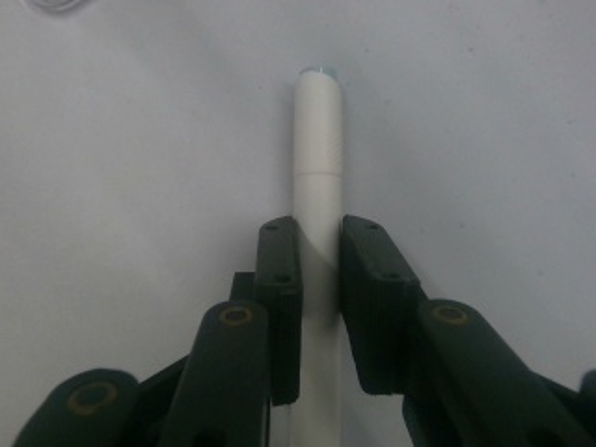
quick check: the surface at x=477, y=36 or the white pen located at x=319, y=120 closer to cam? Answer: It's the white pen located at x=319, y=120.
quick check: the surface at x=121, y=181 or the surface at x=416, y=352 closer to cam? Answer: It's the surface at x=416, y=352.
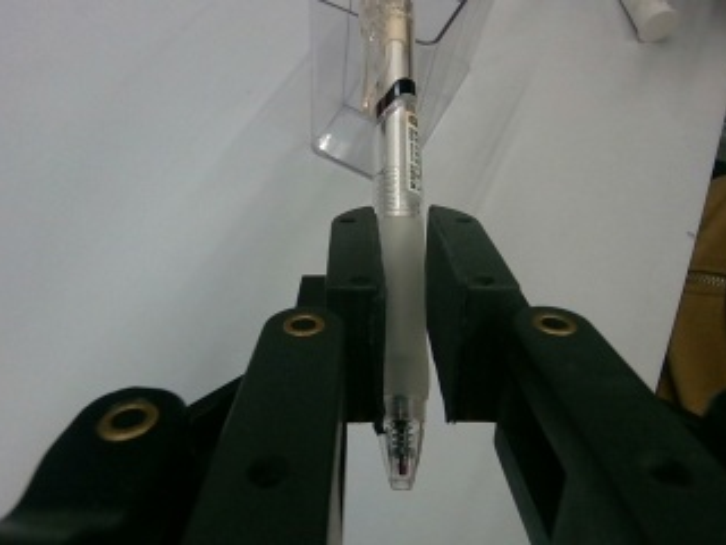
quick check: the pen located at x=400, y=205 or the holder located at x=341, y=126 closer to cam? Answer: It's the pen.
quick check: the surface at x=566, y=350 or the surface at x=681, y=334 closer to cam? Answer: It's the surface at x=566, y=350.
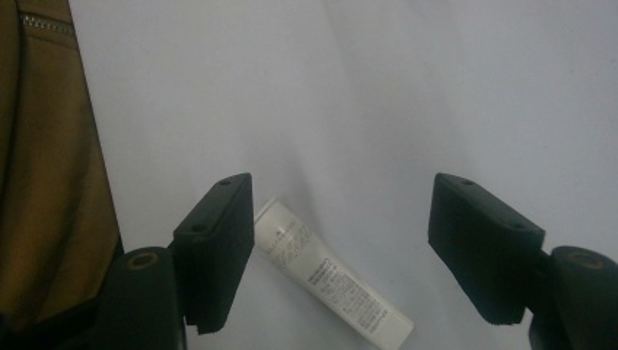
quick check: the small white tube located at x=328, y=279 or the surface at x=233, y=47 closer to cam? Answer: It's the small white tube located at x=328, y=279.
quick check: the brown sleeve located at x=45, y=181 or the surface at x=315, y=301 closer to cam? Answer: It's the surface at x=315, y=301.
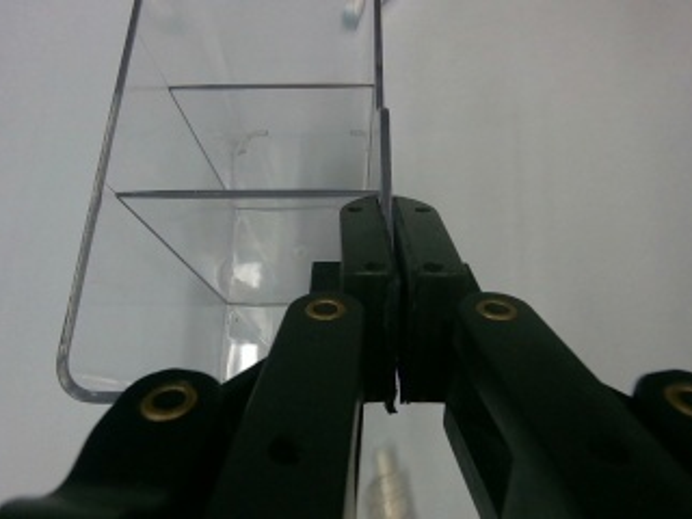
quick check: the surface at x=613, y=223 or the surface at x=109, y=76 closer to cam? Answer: It's the surface at x=613, y=223.
